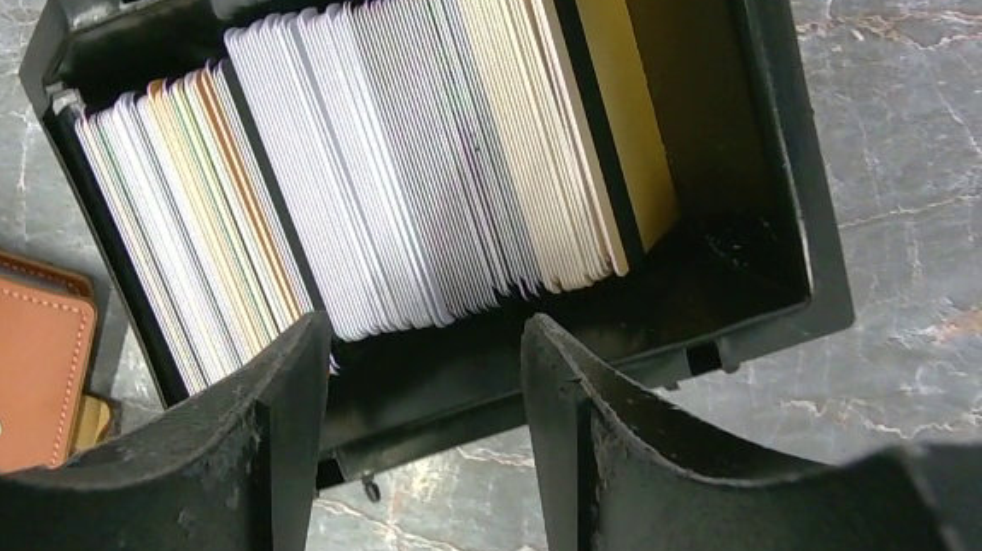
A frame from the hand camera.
Compute the distance along the gripper's forward axis from the finger tips to the open black plastic tray near (777, 162).
a. 0.010 m
b. 0.020 m
b
left or right for the open black plastic tray near (777, 162)
a. right
b. left
a
